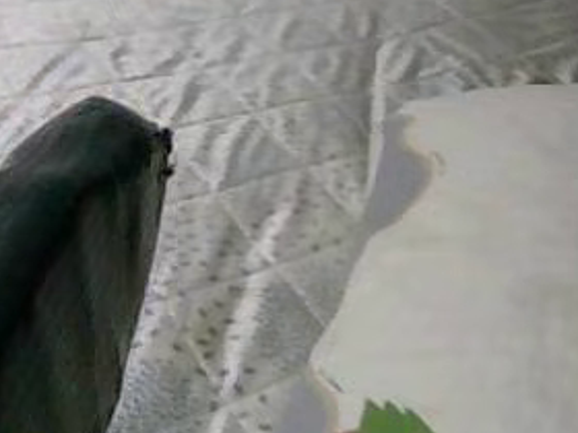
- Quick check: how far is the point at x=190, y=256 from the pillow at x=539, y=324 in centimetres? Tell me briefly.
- Somewhere around 32.3 centimetres.
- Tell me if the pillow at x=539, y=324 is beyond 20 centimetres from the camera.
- yep
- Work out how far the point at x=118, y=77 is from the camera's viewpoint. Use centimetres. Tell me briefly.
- Its depth is about 85.4 centimetres.
